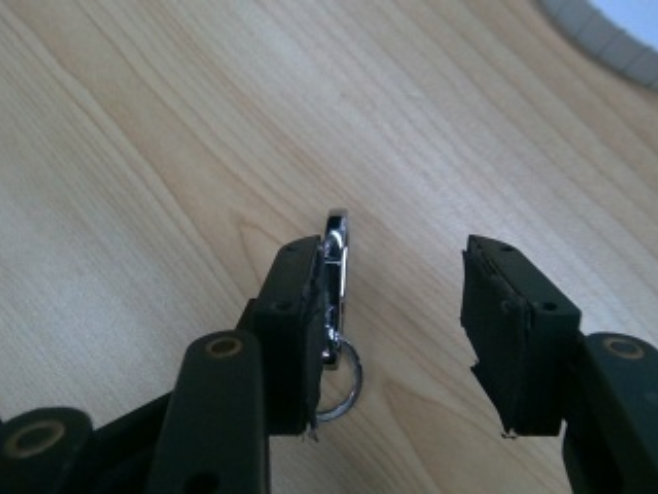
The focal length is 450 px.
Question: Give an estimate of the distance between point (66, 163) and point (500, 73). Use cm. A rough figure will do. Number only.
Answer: 16

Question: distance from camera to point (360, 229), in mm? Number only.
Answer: 150

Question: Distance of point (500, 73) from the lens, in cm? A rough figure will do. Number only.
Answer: 15

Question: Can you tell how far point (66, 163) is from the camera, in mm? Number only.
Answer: 161

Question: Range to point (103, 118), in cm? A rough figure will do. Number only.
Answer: 16

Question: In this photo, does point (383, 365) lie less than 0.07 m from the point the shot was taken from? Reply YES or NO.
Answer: NO

